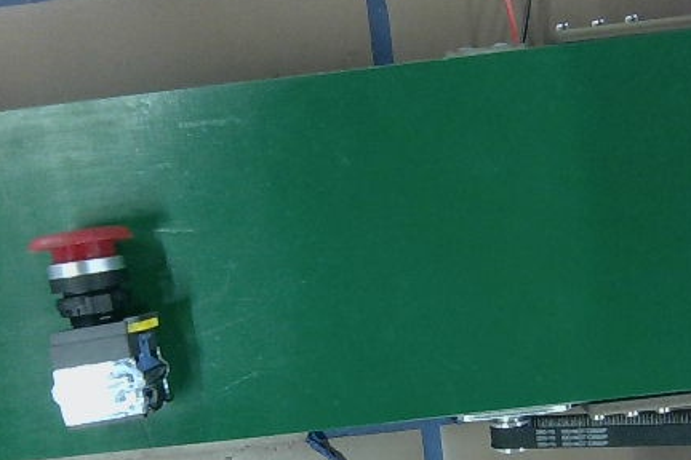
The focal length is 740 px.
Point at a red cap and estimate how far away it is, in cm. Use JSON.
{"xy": [95, 241], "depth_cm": 31.0}
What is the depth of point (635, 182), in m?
0.313
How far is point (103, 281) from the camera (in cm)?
30.9
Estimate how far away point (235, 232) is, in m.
0.317
